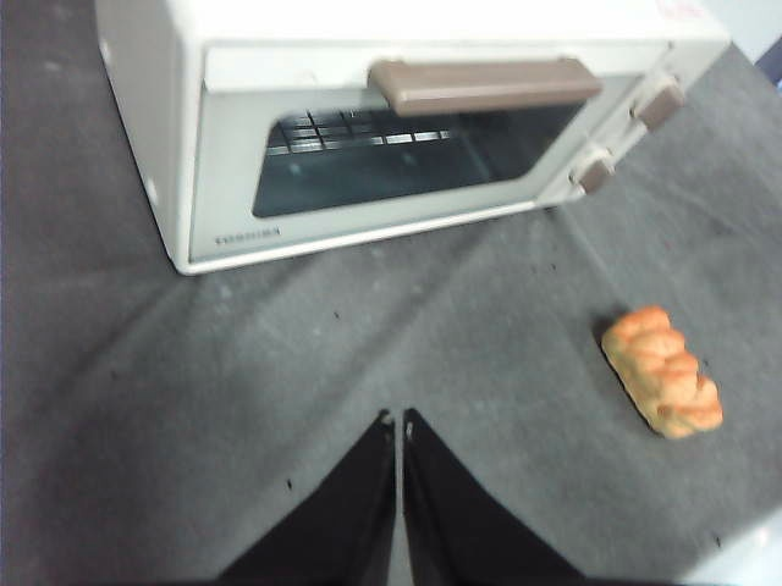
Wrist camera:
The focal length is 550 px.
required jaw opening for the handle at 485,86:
26 millimeters
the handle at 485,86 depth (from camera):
267 millimeters
